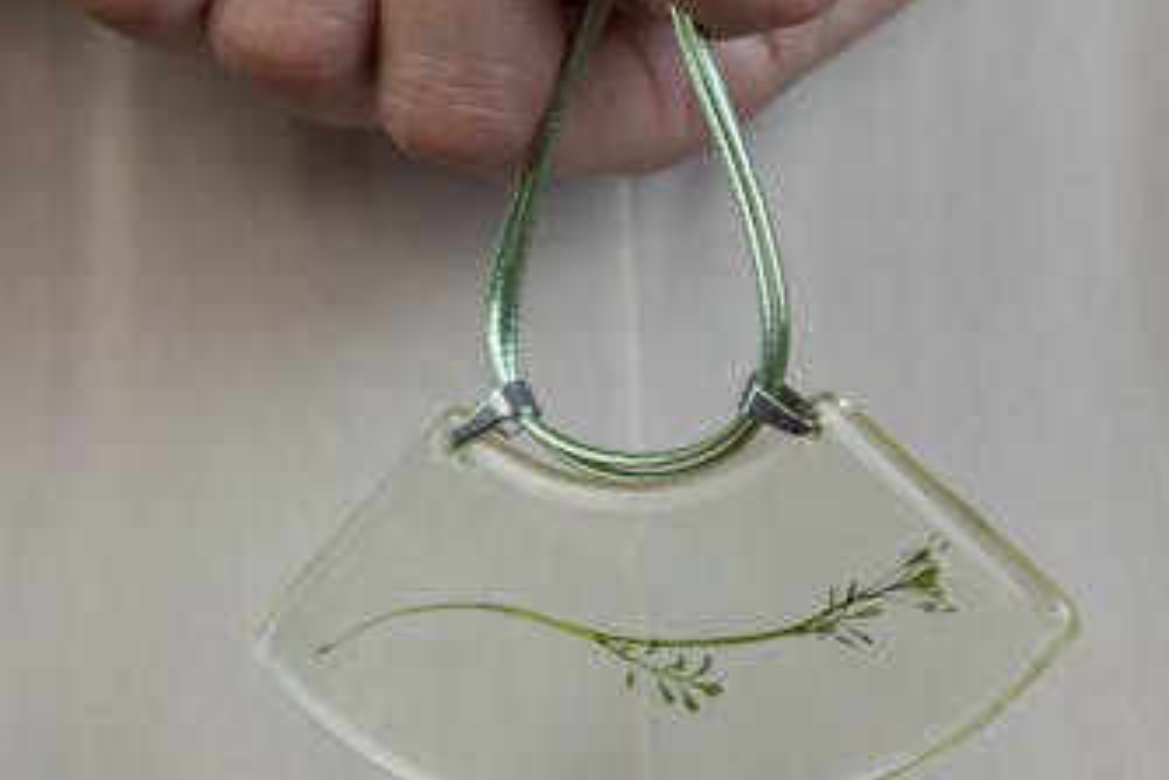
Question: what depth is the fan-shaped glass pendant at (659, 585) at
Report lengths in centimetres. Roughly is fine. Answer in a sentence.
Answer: From the viewpoint of this photo, the fan-shaped glass pendant at (659, 585) is 35 cm away.

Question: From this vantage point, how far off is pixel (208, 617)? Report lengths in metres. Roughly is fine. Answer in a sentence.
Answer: From where the picture was taken, pixel (208, 617) is about 0.39 m away.

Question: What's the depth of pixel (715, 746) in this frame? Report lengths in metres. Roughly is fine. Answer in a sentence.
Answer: Along the camera's viewing axis, pixel (715, 746) is 0.35 m out.

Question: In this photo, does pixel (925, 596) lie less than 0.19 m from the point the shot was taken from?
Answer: Nope

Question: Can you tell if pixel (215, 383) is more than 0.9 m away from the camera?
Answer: Nope

